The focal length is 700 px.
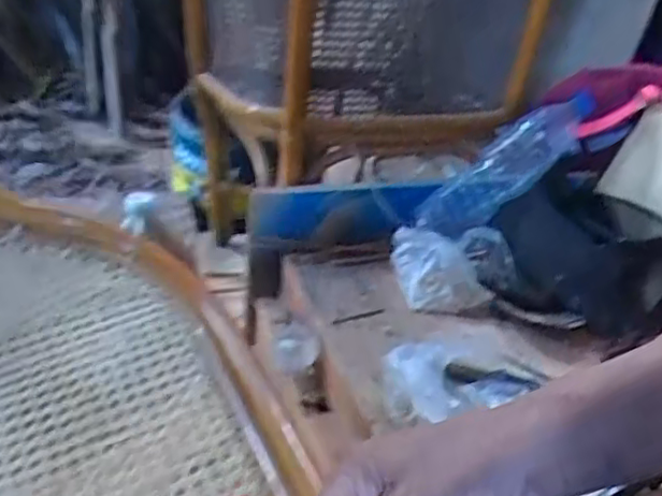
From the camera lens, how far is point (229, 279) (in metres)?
1.41

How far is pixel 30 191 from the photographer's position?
6.778 feet

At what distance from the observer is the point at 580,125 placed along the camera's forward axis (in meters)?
0.94

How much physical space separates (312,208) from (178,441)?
43.5 centimetres

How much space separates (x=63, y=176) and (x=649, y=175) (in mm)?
1729

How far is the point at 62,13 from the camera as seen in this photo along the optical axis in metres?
2.42

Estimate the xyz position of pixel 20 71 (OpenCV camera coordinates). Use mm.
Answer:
(-1152, -657, 2584)

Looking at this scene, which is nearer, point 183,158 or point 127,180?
point 183,158

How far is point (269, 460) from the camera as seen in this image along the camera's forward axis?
1.600ft

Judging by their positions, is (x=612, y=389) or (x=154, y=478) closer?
(x=612, y=389)

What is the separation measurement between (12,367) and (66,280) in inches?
3.71

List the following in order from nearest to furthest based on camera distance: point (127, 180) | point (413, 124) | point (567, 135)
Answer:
1. point (567, 135)
2. point (413, 124)
3. point (127, 180)

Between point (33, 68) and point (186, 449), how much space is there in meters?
2.38

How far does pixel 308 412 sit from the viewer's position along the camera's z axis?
2.500 feet

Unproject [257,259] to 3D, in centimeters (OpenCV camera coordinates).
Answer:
(-9.3, 1.4, 88.3)

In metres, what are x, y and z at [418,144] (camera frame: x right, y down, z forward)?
(0.142, -0.168, 1.127)

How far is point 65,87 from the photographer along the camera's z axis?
2512 mm

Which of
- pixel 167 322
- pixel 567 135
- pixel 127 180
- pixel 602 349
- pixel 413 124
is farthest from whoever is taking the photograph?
pixel 127 180

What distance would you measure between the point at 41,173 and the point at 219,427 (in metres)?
1.76

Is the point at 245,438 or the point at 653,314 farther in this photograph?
the point at 653,314

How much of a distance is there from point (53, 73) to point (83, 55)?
178 millimetres

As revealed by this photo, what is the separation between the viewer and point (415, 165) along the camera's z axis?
137.4 centimetres

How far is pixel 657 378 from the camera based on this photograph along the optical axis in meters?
0.33
